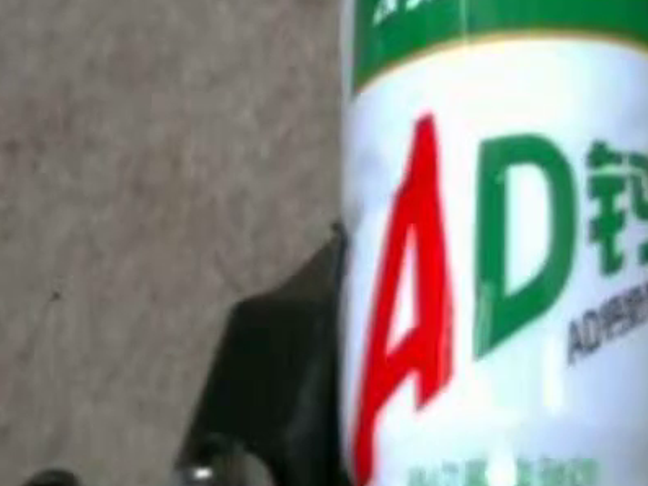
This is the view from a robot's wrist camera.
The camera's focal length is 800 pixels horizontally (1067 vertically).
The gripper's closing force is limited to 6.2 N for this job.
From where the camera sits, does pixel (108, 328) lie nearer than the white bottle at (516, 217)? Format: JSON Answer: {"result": false}
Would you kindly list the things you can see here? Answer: Labelled bottle, dark gripper-like part, brownish-grey surface
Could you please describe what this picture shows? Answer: A close-up view shows a white and green labelled container beside a dark, angular part, against a plain brownish-grey surface.
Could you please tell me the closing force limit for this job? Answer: The closing force is limited to 6.2 N.
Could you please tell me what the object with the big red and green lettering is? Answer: It looks like a white and green bottle of an AD calcium drink.
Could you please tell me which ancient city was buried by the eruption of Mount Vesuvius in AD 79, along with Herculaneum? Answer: Pompeii
